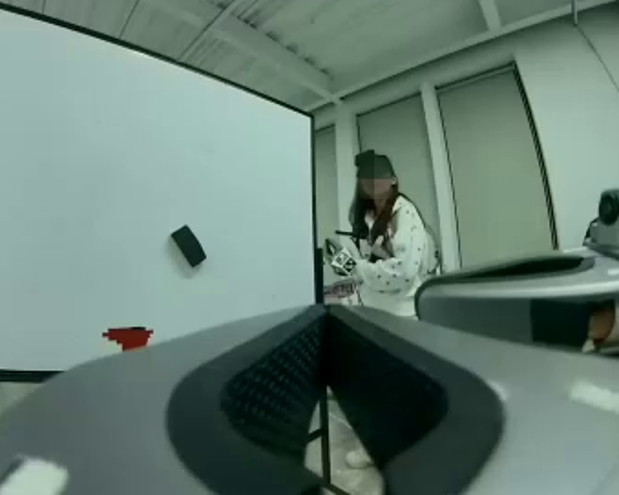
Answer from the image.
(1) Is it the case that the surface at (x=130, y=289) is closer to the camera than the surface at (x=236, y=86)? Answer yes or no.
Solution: Yes.
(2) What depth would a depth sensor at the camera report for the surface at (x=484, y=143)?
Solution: 70.0 in.
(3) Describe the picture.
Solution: Seen past a grey and black gripper, a large whiteboard holds a dark block and a red patch, and a person in a white patterned top and dark cap stands to its right, holding something.
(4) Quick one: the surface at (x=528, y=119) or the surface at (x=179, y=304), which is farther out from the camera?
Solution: The surface at (x=528, y=119).
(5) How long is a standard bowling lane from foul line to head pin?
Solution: 60 feet, about 18.3 metres.
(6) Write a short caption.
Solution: A gripper faces a whiteboard with a dark block on it while a person stands nearby.
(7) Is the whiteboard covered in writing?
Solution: No, it's mostly blank.
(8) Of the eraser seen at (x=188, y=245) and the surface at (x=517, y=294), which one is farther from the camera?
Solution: The eraser seen at (x=188, y=245).
